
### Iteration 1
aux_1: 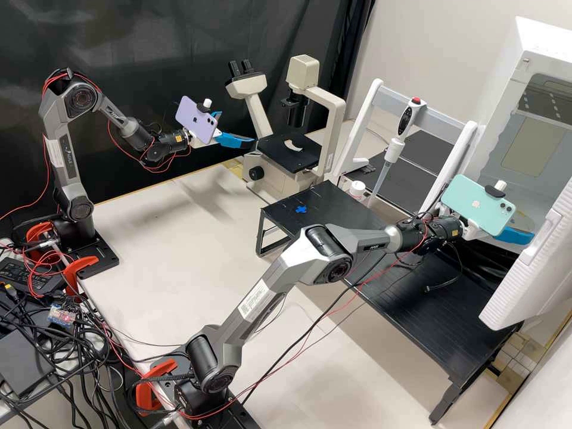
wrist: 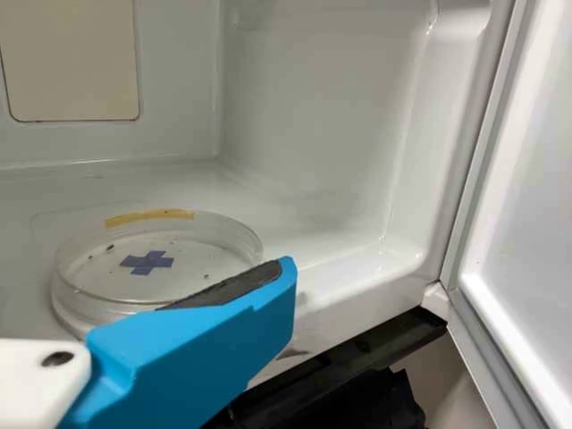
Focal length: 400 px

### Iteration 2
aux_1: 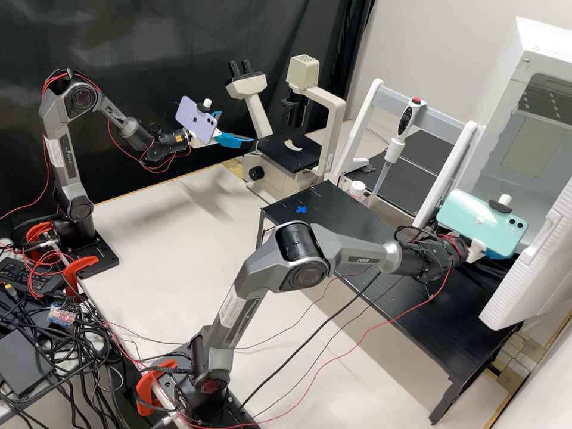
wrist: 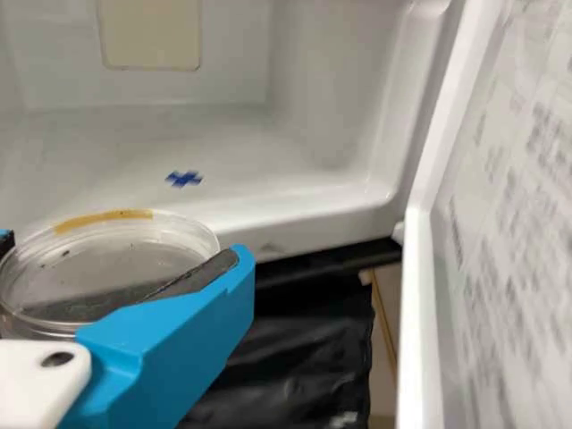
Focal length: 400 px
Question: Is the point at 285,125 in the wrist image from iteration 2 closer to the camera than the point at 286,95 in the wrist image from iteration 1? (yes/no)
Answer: no

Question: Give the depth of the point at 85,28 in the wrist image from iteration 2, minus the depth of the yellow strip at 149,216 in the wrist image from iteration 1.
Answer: 16.2 centimeters

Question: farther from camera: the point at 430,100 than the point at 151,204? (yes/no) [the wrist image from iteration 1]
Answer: no

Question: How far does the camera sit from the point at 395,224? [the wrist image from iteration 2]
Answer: roughly 31.9 centimeters

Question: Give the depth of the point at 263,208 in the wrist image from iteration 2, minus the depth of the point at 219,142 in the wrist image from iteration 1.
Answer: -11.3 centimeters

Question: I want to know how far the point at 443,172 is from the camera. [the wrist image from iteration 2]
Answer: roughly 25.7 centimeters

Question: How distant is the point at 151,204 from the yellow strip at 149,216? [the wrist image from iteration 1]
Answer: roughly 5.6 centimeters

